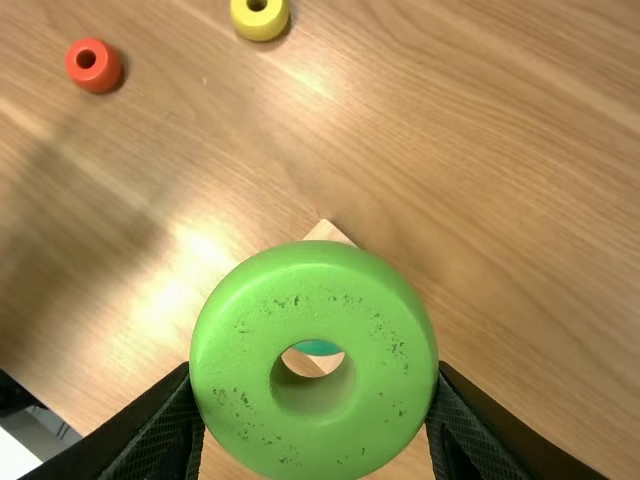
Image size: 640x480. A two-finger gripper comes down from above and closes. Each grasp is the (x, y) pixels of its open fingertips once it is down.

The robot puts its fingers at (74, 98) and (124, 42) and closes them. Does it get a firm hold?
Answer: Yes

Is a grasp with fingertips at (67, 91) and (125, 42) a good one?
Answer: Yes

